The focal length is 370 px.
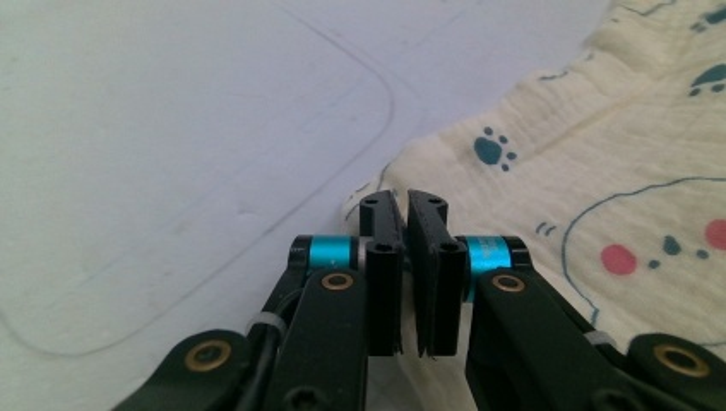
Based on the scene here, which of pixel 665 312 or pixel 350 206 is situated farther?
pixel 350 206

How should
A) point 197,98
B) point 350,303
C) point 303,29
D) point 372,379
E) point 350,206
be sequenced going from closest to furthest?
point 350,303 → point 372,379 → point 350,206 → point 197,98 → point 303,29

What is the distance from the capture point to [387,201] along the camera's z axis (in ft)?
0.311

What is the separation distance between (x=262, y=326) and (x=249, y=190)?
0.069 metres

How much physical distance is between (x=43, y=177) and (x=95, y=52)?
6.6 centimetres

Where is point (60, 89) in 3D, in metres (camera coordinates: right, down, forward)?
(-0.121, -0.046, 0.148)

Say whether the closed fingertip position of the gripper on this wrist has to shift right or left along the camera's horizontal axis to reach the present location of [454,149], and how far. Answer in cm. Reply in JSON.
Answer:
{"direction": "right", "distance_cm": 1.8}

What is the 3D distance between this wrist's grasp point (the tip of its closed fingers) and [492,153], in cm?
3.8

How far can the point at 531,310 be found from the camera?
61 millimetres

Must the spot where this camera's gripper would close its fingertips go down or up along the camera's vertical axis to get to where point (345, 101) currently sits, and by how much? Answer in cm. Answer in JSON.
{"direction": "up", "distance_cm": 4.7}

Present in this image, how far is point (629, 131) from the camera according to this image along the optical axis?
125 millimetres

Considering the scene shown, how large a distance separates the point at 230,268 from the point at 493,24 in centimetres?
15.7

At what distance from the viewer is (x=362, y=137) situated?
13.6 cm

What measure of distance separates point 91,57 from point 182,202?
0.304 feet

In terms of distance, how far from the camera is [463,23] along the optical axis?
0.173m

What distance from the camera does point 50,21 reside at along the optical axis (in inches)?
6.72

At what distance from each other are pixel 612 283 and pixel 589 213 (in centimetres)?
1.9

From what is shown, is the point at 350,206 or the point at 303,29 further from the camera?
the point at 303,29

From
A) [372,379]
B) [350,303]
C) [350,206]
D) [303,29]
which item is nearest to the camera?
[350,303]

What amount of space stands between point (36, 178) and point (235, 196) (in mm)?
70

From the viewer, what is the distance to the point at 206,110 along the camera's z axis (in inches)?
5.61

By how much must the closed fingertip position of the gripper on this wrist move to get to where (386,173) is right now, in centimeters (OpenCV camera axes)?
(-0.3, -1.6, 0.4)

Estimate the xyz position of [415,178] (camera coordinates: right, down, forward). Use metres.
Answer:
(0.016, -0.007, 0.109)

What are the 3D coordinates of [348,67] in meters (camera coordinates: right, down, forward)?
(-0.006, -0.057, 0.156)

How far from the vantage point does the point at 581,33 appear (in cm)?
17.1

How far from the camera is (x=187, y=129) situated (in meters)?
0.138

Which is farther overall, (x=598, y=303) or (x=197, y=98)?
(x=197, y=98)
